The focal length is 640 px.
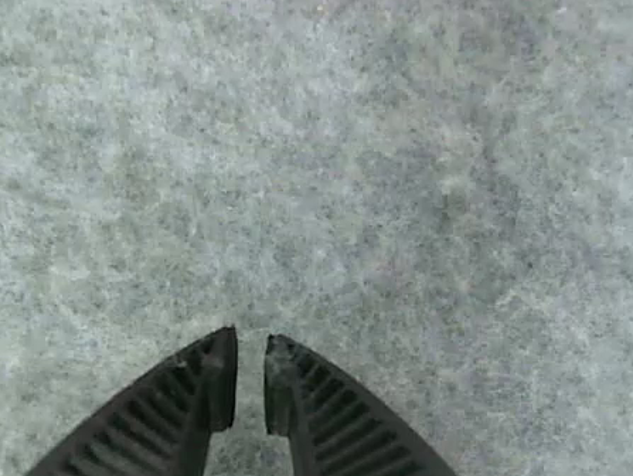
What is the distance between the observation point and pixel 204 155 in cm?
14.1

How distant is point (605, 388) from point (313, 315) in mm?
72

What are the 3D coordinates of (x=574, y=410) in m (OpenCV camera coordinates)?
(0.060, 0.040, 0.151)

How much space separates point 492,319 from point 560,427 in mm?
29

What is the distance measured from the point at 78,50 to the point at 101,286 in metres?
0.052

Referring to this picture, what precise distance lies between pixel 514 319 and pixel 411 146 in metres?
0.047

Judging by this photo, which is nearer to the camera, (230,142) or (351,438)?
(351,438)

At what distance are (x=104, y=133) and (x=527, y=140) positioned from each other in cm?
9.8

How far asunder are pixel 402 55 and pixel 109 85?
0.220 feet

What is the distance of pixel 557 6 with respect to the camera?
0.159 meters

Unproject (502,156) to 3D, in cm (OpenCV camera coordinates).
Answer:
(4.4, -1.9, 15.3)

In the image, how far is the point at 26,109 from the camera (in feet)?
0.447

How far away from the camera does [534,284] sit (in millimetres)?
152

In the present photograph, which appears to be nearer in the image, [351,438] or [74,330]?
[351,438]

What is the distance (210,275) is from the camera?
0.455 feet

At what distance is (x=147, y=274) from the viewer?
0.136 meters

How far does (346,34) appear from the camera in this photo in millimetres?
150

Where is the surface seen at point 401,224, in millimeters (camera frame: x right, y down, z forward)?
(19, -3, 147)

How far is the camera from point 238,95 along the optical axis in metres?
0.144

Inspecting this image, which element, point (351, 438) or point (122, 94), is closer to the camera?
point (351, 438)

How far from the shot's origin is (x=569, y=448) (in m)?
0.149
